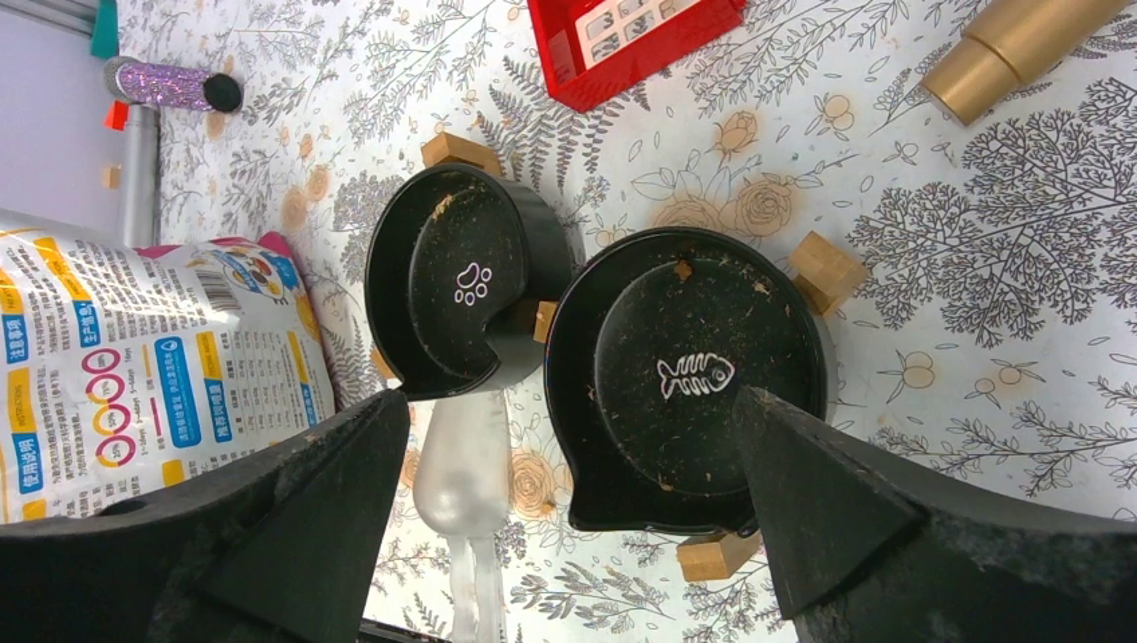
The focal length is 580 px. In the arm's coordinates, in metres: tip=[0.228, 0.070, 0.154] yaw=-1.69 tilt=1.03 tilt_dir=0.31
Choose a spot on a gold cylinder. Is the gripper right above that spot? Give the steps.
Gold cylinder: at (1025, 32)
Going straight down, the gripper lands at: (739, 374)
Gap right in the image ≈ 0.101 m
Gap up in the image ≈ 0.120 m
Image right, in the arm's axes = (cos(yaw), sin(yaw)) = (cos(-1.69), sin(-1.69)) = (-0.119, -0.993)
Image up, in the arm's axes = (-sin(yaw), cos(yaw)) = (0.993, -0.119)
Move = gap right × image right + gap up × image up = 0.101 × (-0.119, -0.993) + 0.120 × (0.993, -0.119) = (0.107, -0.115) m
Target = tip + move = (0.228, 0.070) + (0.107, -0.115) = (0.335, -0.045) m
Distance to move = √(0.107² + (-0.115)²) = 0.157 m
Lined up (within 0.02 m)? 0.157 ≥ 0.02, so no
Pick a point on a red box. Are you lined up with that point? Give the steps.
Red box: at (582, 87)
Going straight down, the gripper lands at: (739, 374)
Gap right in the image ≈ -0.083 m
Gap up in the image ≈ 0.148 m
Image right, in the arm's axes = (cos(yaw), sin(yaw)) = (cos(-1.69), sin(-1.69)) = (-0.119, -0.993)
Image up, in the arm's axes = (-sin(yaw), cos(yaw)) = (0.993, -0.119)
Move = gap right × image right + gap up × image up = -0.083 × (-0.119, -0.993) + 0.148 × (0.993, -0.119) = (0.157, 0.065) m
Target = tip + move = (0.228, 0.070) + (0.157, 0.065) = (0.385, 0.135) m
Distance to move = √(0.157² + 0.065²) = 0.170 m
Lined up (within 0.02 m)? 0.170 ≥ 0.02, so no
